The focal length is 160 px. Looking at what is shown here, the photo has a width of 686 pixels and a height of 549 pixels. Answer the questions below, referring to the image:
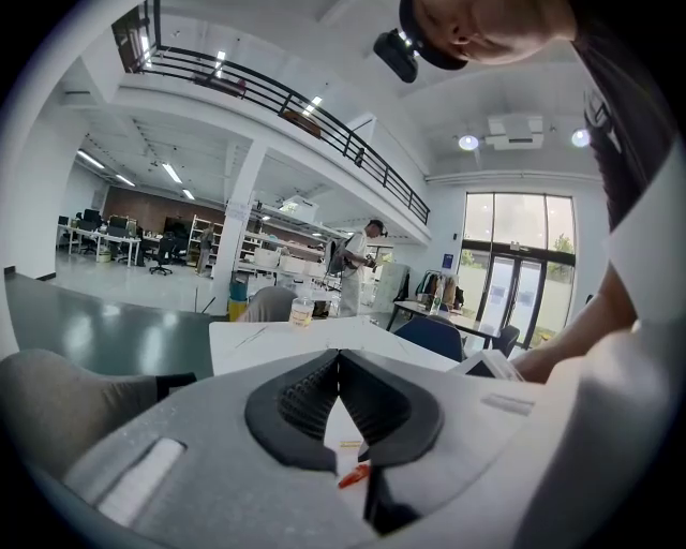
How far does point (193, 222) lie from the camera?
4163mm

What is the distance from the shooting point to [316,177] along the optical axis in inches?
98.29

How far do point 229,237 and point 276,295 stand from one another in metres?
1.43

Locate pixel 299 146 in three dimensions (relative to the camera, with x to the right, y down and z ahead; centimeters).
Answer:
(-59.2, -185.9, 199.4)

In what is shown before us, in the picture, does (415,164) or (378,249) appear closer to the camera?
(415,164)

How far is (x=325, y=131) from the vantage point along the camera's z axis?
7.903 feet

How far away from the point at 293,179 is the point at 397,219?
2616 millimetres

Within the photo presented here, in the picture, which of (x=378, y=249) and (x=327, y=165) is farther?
(x=378, y=249)

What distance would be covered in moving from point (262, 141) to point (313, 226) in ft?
4.96

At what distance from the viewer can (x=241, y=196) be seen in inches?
67.65

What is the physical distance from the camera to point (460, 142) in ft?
9.77

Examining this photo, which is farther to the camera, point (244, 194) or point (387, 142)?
point (387, 142)

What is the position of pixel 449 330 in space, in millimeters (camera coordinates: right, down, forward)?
(596, 318, 752)

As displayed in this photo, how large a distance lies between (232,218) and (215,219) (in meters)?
4.33

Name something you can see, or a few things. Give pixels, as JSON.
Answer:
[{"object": "shrimp", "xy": [354, 474]}]

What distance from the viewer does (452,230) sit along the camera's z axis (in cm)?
446.3

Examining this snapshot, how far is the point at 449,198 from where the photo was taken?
458.3 cm

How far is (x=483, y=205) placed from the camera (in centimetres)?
391.7
